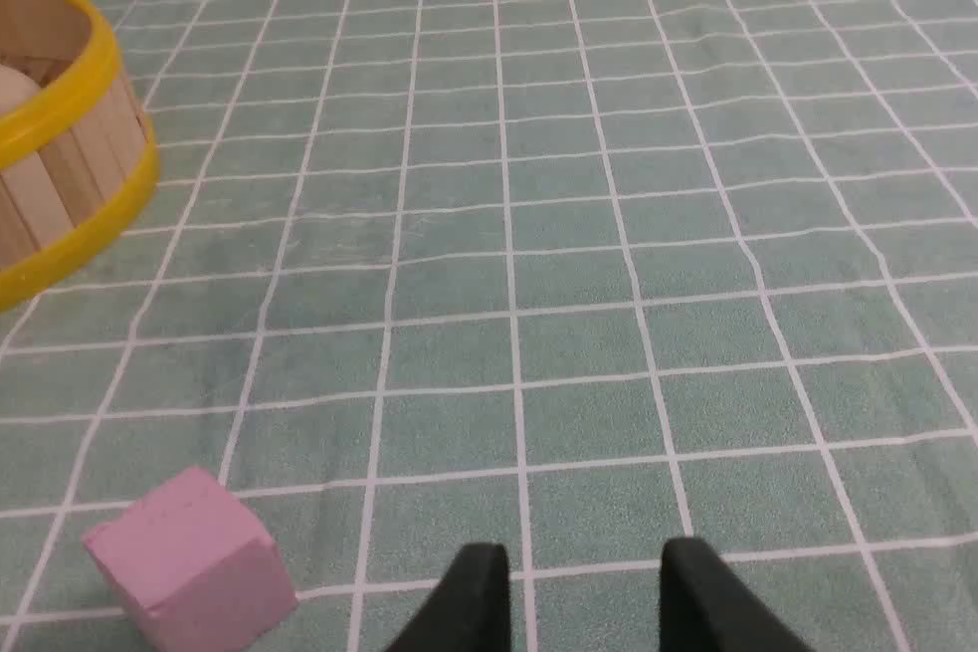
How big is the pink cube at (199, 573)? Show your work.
Actual size ≈ 4.9 cm
Opposite edges: (145, 494), (249, 645)
Size in pixels = √((249 - 145)² + (645 - 494)²) = 183 px
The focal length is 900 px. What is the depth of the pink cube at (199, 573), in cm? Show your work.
Depth = focal length × actual size / size in pixels = 900 × 4.9 / 183 = 24.1 cm
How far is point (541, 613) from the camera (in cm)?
25.2
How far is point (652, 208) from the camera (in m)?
0.398
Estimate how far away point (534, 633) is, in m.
0.247
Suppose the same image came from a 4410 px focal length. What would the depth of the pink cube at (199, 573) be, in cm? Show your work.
Depth = focal length × actual size / size in pixels = 4410 × 4.9 / 183 = 118.1 cm
